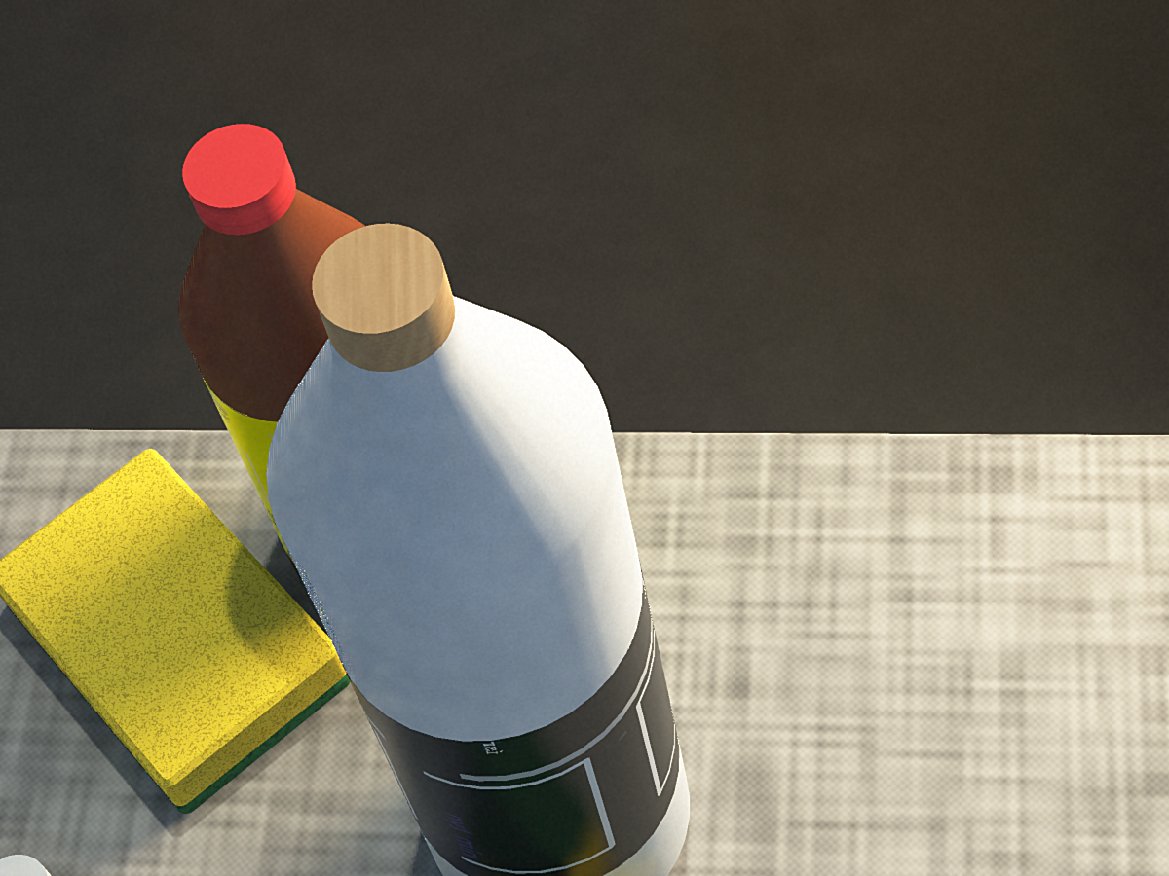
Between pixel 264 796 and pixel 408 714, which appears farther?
pixel 264 796

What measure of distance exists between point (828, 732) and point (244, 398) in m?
0.227

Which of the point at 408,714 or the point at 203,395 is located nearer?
the point at 408,714

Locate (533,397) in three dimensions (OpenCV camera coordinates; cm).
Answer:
(-1.2, -1.0, 58.4)

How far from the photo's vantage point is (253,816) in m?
0.823

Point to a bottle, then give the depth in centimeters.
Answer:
[478,572], 58.6 centimeters

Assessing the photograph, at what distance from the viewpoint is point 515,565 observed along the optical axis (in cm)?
58.8

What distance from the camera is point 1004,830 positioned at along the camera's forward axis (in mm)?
788

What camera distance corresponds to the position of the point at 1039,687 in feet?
2.665

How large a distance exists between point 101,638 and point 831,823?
0.256m

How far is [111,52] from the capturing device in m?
2.070

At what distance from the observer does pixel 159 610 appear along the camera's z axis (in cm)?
83.8

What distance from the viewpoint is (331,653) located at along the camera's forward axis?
0.823m

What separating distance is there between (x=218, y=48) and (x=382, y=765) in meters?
1.329

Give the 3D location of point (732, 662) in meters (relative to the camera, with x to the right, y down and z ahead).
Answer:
(0.050, 0.077, 0.831)

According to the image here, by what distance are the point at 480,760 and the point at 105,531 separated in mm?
242

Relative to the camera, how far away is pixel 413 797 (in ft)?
2.375

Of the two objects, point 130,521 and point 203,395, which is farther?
point 203,395
